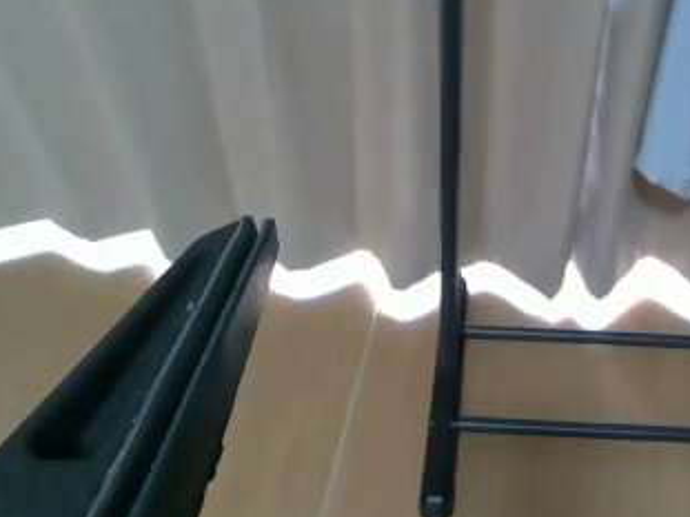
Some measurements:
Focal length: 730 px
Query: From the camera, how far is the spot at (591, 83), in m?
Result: 0.837m
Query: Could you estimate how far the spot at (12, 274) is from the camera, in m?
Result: 1.290m
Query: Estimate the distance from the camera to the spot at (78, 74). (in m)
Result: 1.034m
